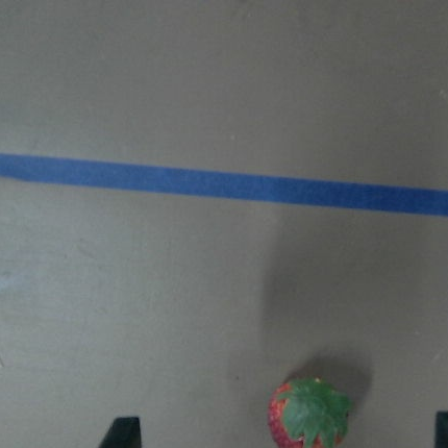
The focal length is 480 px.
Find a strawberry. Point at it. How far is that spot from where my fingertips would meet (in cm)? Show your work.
Where the fingertips would meet: pixel (285, 426), depth ≈ 16.0 cm
Strawberry: pixel (307, 412), depth ≈ 18.4 cm
Ahead = object depth - fingertip depth = 18.4 - 16.0 = 2.4 cm
Right of the fingertips ≈ 1.0 cm
Down from the fingertips ≈ 0.3 cm
Total distance = √(ahead² + right² + down²) = √(2.4² + 1.0² + 0.3²) = 2.6 cm
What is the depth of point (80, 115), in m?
0.182
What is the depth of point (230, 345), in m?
0.205
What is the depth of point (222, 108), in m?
0.181
